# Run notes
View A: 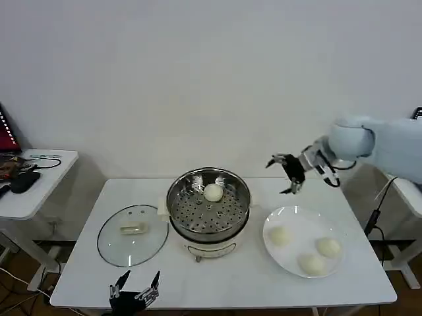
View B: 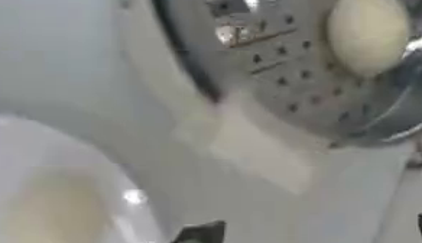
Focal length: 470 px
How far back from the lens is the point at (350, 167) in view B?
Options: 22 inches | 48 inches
22 inches
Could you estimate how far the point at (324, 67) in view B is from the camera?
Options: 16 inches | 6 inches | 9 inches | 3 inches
16 inches
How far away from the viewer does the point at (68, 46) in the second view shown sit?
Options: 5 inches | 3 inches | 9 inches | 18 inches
18 inches
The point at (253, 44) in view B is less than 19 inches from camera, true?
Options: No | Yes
Yes
